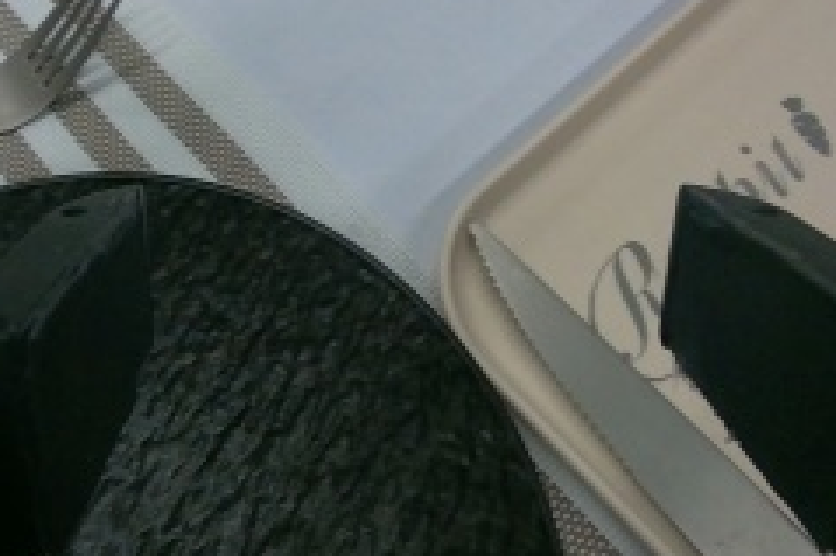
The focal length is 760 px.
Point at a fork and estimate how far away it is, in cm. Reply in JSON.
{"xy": [33, 75], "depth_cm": 24.0}
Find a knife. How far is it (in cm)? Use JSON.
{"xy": [750, 540], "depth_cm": 17.8}
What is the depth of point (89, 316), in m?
0.078
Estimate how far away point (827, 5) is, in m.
0.246
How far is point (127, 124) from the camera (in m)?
0.233
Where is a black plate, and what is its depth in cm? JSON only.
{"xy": [316, 473], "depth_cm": 17.4}
